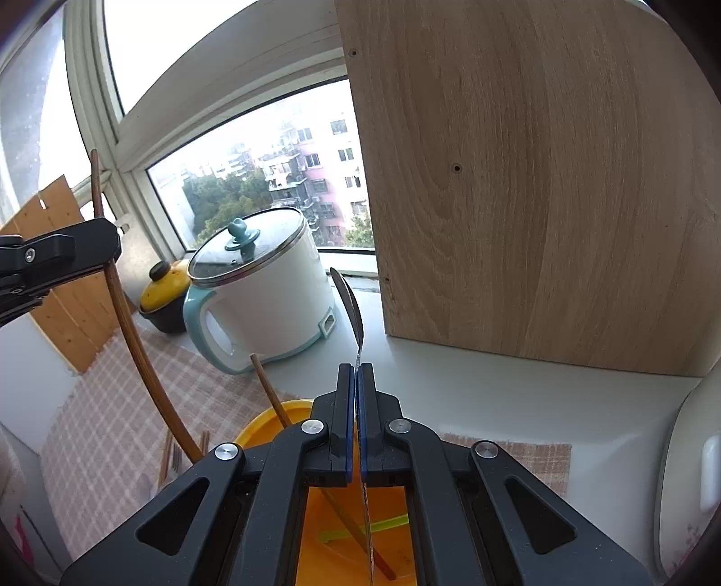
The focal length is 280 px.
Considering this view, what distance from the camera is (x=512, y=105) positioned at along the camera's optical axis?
0.15 metres

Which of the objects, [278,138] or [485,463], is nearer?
[485,463]

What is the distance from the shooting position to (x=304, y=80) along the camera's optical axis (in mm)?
263

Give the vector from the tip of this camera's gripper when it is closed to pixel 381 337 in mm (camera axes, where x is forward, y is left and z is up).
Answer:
(229, -33, -13)

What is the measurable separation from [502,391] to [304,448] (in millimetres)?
263

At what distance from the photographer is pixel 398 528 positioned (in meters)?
0.18

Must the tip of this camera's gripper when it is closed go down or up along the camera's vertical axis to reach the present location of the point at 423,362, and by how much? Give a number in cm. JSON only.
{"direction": "down", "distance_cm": 3.7}

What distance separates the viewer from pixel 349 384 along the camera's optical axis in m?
0.10

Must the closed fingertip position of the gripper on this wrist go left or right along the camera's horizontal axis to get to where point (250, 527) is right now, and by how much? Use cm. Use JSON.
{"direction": "left", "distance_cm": 2.3}

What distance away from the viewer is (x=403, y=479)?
0.07 meters

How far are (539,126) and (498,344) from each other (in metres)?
0.23

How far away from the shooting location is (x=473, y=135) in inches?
7.24

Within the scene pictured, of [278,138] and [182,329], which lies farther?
[182,329]

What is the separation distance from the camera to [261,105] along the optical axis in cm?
32.9

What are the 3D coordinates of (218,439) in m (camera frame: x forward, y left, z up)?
(0.282, 0.170, -0.173)

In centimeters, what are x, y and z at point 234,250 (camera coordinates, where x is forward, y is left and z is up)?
(30.9, 14.7, 5.9)

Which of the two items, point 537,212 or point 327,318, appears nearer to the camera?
point 537,212

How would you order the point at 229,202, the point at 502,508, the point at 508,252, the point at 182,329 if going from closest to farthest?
1. the point at 502,508
2. the point at 508,252
3. the point at 182,329
4. the point at 229,202

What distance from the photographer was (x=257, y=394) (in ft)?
1.06

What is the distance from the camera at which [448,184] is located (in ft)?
0.72

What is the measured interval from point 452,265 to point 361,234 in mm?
221

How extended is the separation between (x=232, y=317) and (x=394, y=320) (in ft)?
0.63

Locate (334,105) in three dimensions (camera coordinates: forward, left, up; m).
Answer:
(0.308, 0.028, 0.263)

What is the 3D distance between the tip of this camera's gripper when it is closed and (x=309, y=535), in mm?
184

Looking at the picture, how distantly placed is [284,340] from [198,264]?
0.481 ft

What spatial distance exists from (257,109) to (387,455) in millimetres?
467

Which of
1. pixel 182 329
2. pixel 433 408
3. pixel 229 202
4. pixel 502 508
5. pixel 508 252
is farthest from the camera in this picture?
pixel 229 202
